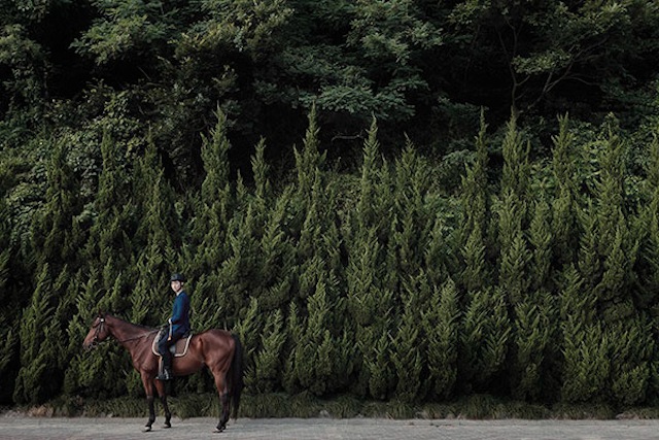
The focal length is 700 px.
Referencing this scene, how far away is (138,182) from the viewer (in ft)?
45.6

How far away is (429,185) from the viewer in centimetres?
1541

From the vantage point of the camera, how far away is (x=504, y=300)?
12.9 m

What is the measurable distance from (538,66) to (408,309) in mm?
9946

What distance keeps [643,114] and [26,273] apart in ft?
56.0

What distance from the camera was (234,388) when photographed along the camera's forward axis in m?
10.7

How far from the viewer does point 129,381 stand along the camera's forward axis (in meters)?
12.6

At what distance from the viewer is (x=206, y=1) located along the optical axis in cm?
1883

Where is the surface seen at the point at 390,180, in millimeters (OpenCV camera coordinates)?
(1222, -780, 13922)

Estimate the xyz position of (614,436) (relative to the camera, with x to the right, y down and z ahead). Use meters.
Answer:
(4.34, 3.30, 10.64)

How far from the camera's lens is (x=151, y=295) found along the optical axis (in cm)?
1291

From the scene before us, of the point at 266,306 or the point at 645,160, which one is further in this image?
the point at 645,160

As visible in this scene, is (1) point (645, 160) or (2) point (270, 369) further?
(1) point (645, 160)

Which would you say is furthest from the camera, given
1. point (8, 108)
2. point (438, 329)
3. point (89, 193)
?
point (8, 108)

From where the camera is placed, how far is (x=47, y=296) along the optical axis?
12758 mm

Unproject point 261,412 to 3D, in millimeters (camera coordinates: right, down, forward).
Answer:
(-1210, 3402, 12336)

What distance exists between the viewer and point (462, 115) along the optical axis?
20.8 metres

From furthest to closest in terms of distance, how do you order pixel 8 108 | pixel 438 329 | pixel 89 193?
pixel 8 108 → pixel 89 193 → pixel 438 329

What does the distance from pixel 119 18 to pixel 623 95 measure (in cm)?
1478

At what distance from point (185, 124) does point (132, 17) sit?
11.4 feet

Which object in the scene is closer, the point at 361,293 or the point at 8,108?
the point at 361,293

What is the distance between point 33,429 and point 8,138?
11.4 metres

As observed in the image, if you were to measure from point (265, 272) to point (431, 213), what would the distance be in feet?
11.1
